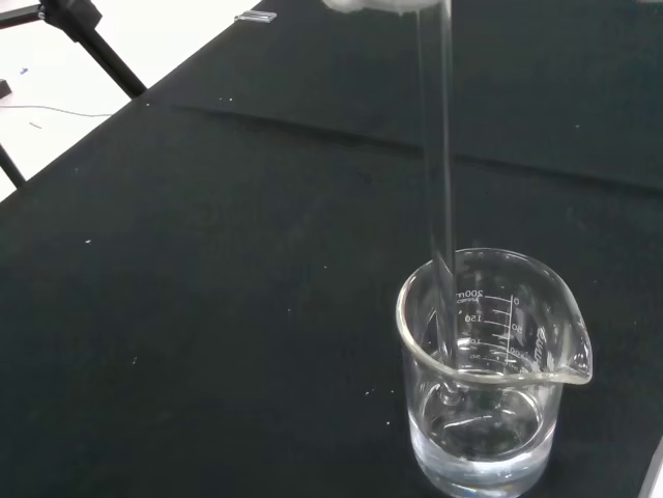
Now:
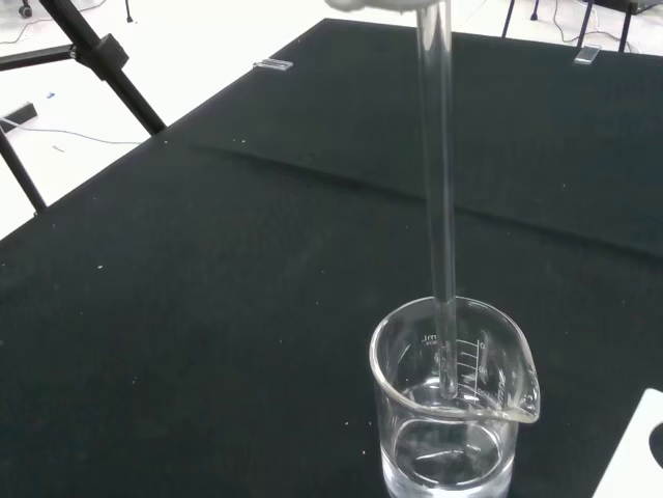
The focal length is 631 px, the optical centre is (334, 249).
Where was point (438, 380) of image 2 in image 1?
[469, 341]
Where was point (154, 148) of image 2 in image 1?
[136, 113]
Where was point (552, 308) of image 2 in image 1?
[577, 257]
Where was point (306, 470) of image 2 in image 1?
[327, 446]
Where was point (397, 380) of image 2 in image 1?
[424, 344]
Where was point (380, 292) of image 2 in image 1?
[391, 251]
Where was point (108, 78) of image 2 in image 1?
[81, 39]
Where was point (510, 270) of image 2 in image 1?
[528, 219]
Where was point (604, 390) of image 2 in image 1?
[641, 341]
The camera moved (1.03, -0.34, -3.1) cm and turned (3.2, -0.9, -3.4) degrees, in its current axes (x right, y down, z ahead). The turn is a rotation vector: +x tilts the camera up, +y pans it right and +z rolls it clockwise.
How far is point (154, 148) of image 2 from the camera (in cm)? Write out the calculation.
Same point in image 1: (136, 113)
Lens distortion: small
With the camera's turn undone = (136, 113) rotated by (-3.2, 0.9, 3.4) degrees = (156, 139)
Parallax in y = 139 - 148 = -9 px, too small to triangulate
Depth by eye: about 61.9 cm
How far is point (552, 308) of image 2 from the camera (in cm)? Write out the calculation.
Same point in image 1: (577, 257)
Lens distortion: small
With the camera's turn undone = (577, 257) rotated by (-3.2, 0.9, 3.4) degrees = (587, 307)
Parallax in x = 587 - 552 = 35 px
Pixels from centre = 587 - 334 = 253 px
Depth = (focal length * move right - pixels from centre * move ahead) / parallax = (631 * 1.03 - 253 * (-3.1)) / 35 = (649.93 - (-784.3)) / 35 = 1434.23 / 35 = 41.0 cm
